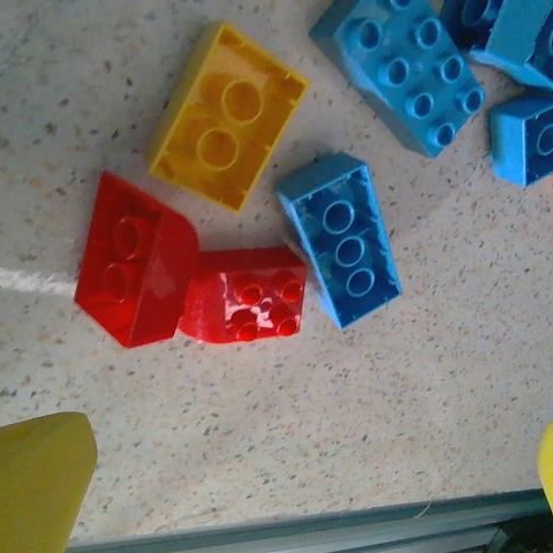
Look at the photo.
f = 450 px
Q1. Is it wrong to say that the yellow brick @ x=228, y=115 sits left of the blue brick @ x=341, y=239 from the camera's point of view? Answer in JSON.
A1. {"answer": "no"}

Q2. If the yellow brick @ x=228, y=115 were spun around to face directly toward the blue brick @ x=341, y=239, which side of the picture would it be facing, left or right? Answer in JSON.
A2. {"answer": "right"}

